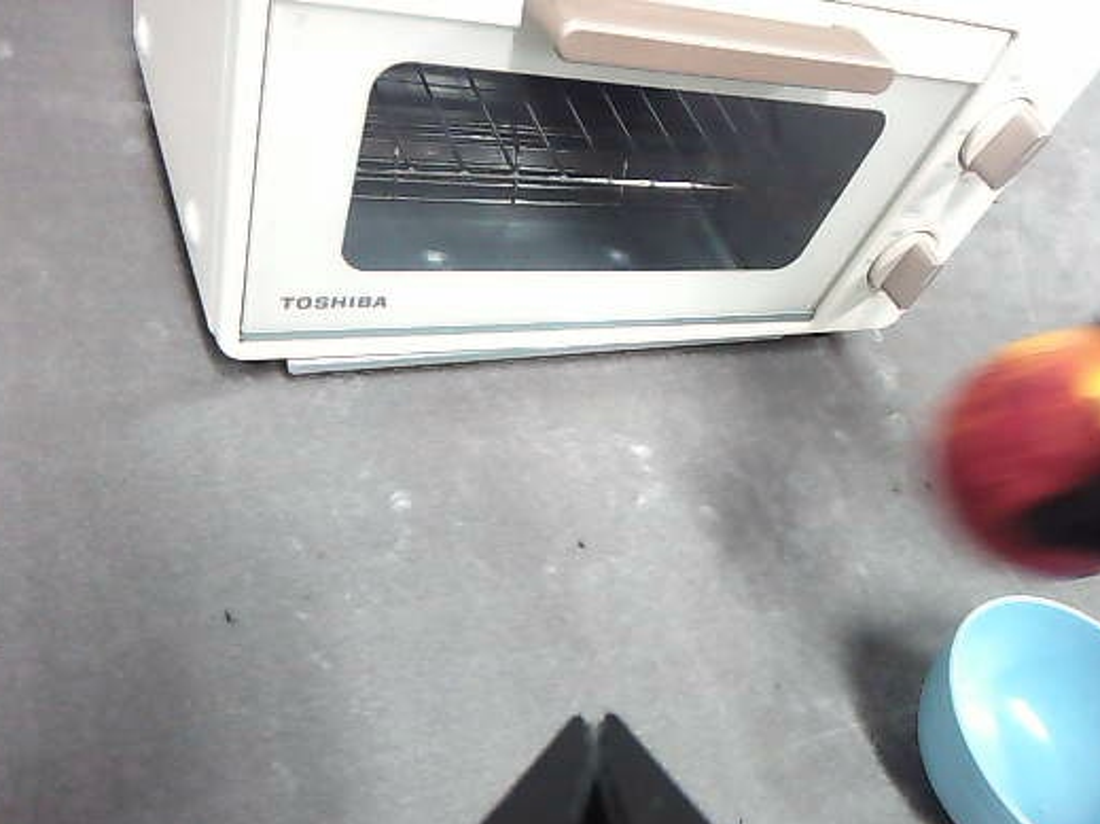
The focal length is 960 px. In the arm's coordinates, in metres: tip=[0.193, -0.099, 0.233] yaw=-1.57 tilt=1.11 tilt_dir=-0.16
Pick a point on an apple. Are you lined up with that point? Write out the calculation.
Apple: at (1048, 441)
Where the gripper would land if lowered straight down: below the image
Gap right in the image: about 0.131 m
Gap up in the image: about 0.120 m
Image right, in the arm's axes = (cos(yaw), sin(yaw)) = (cos(-1.57), sin(-1.57)) = (0.001, -1.000)
Image up, in the arm's axes = (-sin(yaw), cos(yaw)) = (1.000, 0.001)
Move = gap right * image right + gap up * image up = 0.131 * (0.001, -1.000) + 0.120 * (1.000, 0.001) = (0.120, -0.131) m
Goal = tip + move = (0.193, -0.099) + (0.120, -0.131) = (0.313, -0.230) m
Distance to move = sqrt(0.120^2 + (-0.131)^2) = 0.178 m
Lined up (within 0.02 m)? 0.178 >= 0.02, so no
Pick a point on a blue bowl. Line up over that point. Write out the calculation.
Blue bowl: at (1067, 742)
Where the gripper would land if lowered straight down: below the image
Gap right in the image: about 0.280 m
Gap up in the image: about 0.146 m
Image right, in the arm's axes = (cos(yaw), sin(yaw)) = (cos(-1.57), sin(-1.57)) = (0.001, -1.000)
Image up, in the arm's axes = (-sin(yaw), cos(yaw)) = (1.000, 0.001)
Move = gap right * image right + gap up * image up = 0.280 * (0.001, -1.000) + 0.146 * (1.000, 0.001) = (0.146, -0.280) m
Goal = tip + move = (0.193, -0.099) + (0.146, -0.280) = (0.339, -0.379) m
Distance to move = sqrt(0.146^2 + (-0.280)^2) = 0.316 m
Lined up before moving (within 0.02 m)? 0.316 >= 0.02, so no
